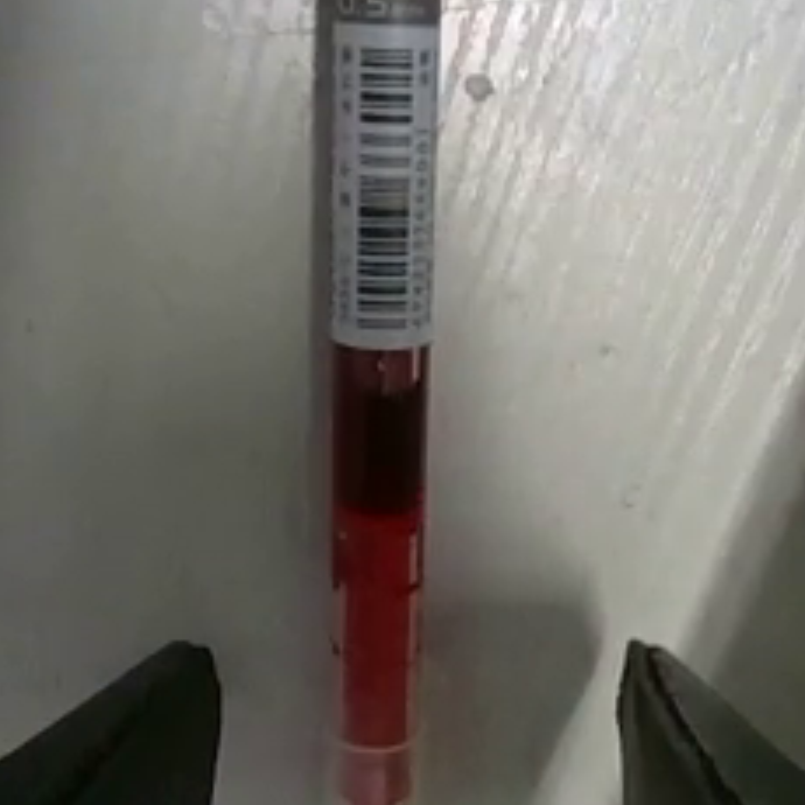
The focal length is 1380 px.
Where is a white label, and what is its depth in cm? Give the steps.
Pixel: (383, 61)
Opposite edges: (385, 26), (385, 348)
Size in the image = 348 - 26 = 322 px
True size ≈ 2.9 cm
Distance from the camera = focal length * true size / size in the image = 1380 * 2.9 / 322 = 12.4 cm
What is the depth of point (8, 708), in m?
0.147
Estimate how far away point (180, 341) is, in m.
0.136
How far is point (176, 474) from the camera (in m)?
0.141
